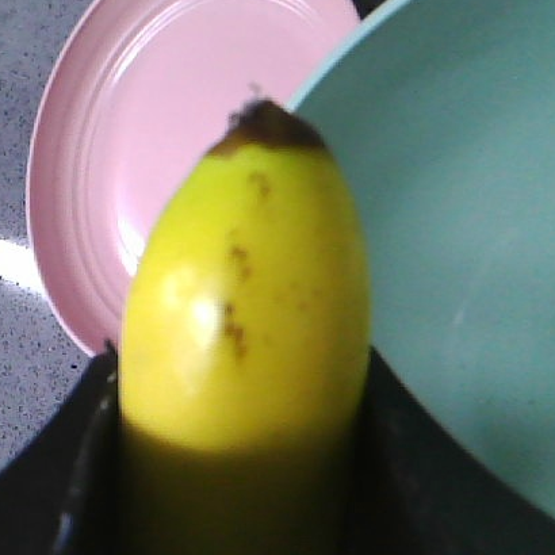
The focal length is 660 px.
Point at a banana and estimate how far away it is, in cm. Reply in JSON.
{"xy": [244, 349], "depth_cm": 7.9}
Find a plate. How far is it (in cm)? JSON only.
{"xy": [225, 15], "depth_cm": 30.3}
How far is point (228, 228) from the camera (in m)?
0.083
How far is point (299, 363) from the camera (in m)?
0.081
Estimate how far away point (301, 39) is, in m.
0.273
